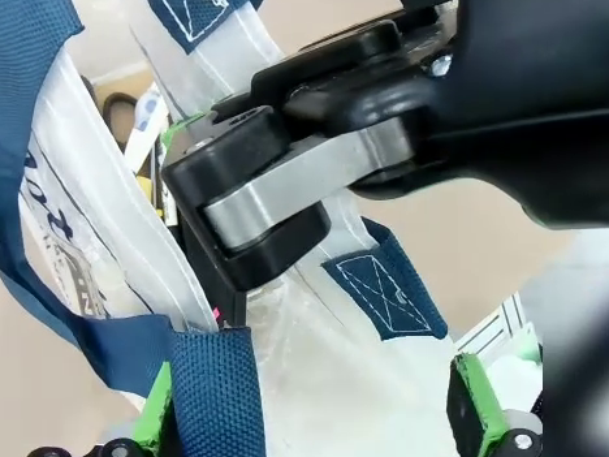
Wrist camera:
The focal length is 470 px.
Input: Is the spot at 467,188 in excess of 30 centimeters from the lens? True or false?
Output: true
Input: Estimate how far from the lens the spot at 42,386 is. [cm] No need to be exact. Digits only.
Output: 33
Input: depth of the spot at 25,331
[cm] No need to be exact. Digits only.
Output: 33
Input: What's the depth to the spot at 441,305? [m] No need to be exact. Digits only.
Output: 0.50
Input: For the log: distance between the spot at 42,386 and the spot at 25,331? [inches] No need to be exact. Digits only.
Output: 2
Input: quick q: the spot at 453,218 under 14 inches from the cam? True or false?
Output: false
